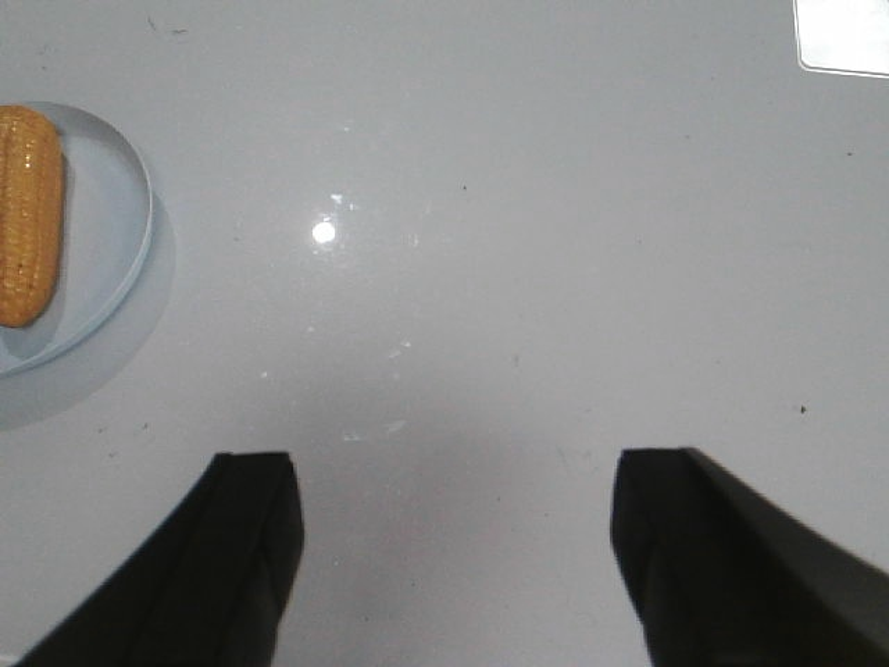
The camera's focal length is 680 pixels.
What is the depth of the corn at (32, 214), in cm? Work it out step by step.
Actual size ≈ 12.6 cm
Opposite edges: (32, 110), (32, 321)
Apparent size = 321 − 110 = 211 px
Distance from the camera = focal length × actual size ÷ apparent size = 680 × 12.6 ÷ 211 = 40.6 cm
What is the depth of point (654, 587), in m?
0.094
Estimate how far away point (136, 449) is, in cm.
35.7
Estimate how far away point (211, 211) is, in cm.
41.6
